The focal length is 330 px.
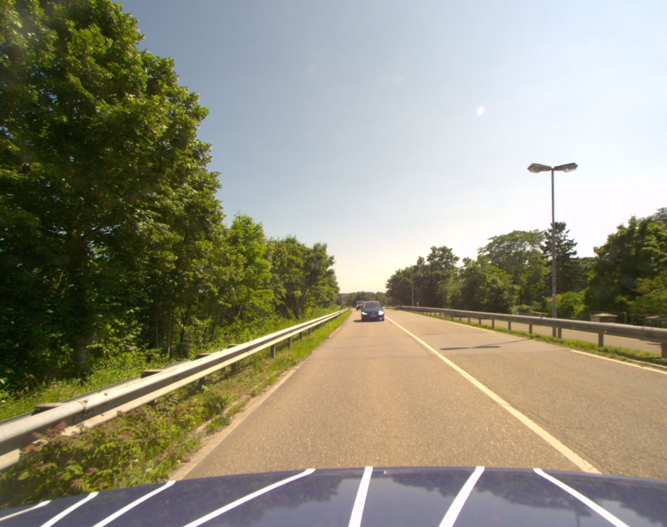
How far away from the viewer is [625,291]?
62.4ft

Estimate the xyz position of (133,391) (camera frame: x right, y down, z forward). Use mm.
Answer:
(-2442, 1602, 4221)

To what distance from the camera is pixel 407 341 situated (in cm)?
1386

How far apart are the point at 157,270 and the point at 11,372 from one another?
14.4ft

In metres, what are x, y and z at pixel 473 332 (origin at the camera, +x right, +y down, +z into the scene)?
(7.45, 3.62, 16.33)

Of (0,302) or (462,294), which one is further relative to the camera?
(462,294)

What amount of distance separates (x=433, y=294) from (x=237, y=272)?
44.7 metres

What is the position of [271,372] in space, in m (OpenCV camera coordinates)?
(-1.38, 2.52, 7.53)

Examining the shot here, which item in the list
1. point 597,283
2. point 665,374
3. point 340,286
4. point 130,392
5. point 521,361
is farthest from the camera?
point 340,286

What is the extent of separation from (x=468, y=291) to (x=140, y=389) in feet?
114

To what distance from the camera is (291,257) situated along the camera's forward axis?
2989 centimetres

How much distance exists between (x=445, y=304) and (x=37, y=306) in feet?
161

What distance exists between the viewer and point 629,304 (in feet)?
53.7

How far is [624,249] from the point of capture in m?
18.7

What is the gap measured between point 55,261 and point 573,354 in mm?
13722

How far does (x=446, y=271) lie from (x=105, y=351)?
54815 millimetres

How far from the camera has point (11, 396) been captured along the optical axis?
8232mm

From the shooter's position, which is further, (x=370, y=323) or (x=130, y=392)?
(x=370, y=323)

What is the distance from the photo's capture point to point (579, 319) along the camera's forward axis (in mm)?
21730

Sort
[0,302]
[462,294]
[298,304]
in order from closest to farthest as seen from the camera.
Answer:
1. [0,302]
2. [462,294]
3. [298,304]

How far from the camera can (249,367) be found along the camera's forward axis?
797 cm

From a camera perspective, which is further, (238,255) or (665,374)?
(238,255)

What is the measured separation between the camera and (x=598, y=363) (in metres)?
7.40
